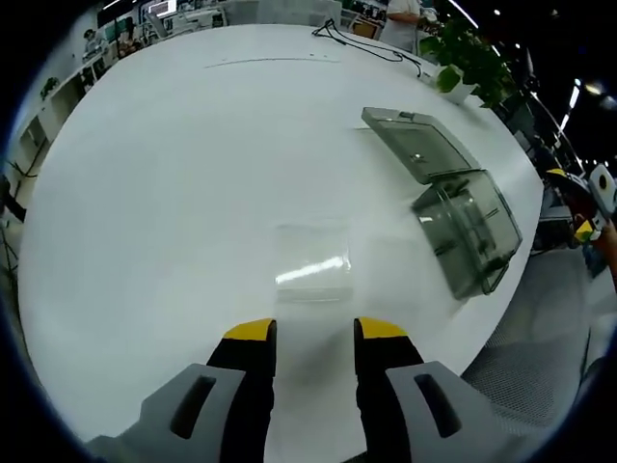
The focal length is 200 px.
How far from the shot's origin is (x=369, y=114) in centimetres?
19.6

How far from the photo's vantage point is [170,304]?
11.1 centimetres

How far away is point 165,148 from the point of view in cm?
16.1

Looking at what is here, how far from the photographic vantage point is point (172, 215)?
0.449 feet

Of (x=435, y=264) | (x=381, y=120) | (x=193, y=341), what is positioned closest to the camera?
(x=193, y=341)

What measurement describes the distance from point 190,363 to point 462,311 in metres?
0.246

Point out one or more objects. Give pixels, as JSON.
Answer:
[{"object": "clear divider", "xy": [313, 267]}, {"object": "box", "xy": [468, 231]}]

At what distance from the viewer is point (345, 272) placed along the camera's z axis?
0.150m

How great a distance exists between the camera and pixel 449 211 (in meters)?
0.144

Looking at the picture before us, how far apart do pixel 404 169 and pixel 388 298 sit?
0.152 meters

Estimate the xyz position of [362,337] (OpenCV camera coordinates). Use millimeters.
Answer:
(24, 50, 85)

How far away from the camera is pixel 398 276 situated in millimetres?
158

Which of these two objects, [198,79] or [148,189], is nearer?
[148,189]

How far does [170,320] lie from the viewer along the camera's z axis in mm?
106

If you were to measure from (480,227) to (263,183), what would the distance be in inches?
11.13

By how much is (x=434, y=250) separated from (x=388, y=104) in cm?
26.7

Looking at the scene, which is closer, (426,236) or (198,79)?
(426,236)

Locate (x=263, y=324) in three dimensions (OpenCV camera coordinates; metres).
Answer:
(-0.026, 0.050, 0.098)
